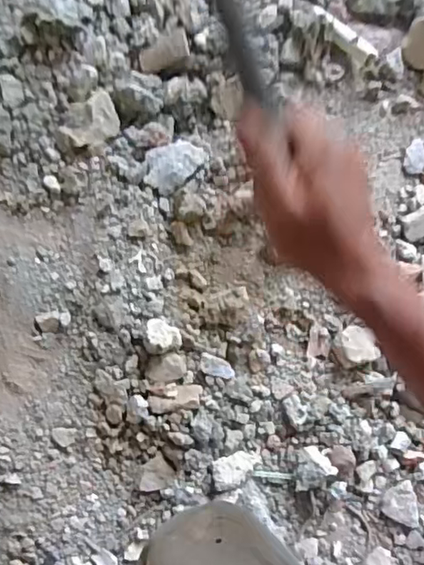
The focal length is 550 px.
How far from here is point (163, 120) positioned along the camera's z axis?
30.82 inches

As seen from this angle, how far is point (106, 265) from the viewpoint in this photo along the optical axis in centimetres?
72.2

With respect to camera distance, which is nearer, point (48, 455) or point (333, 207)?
point (333, 207)

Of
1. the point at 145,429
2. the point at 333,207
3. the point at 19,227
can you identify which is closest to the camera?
the point at 333,207

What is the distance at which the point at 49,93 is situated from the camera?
0.781m

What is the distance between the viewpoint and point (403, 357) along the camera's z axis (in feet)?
1.203

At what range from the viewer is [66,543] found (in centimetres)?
65.2

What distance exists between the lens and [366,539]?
26.61 inches

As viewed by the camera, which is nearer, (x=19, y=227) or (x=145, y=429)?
(x=145, y=429)

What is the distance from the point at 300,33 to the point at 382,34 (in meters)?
0.112

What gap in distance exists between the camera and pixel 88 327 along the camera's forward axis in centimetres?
70.9

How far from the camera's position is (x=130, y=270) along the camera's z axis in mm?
717

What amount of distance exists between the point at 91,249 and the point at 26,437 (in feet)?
0.855

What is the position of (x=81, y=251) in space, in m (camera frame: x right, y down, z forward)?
(-0.173, -0.030, 0.740)

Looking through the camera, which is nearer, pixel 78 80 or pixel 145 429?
pixel 145 429

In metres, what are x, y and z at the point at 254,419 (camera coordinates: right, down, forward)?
(0.054, 0.184, 0.701)

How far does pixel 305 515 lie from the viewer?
2.242 feet

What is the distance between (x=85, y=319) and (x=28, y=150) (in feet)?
0.769

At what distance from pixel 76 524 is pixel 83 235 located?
380mm

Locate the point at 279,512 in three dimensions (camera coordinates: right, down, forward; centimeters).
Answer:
(8.9, 30.7, 68.3)

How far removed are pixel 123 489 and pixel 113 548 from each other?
7.9cm

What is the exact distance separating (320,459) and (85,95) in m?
0.551

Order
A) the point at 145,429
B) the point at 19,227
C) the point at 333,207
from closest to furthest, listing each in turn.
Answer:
the point at 333,207, the point at 145,429, the point at 19,227
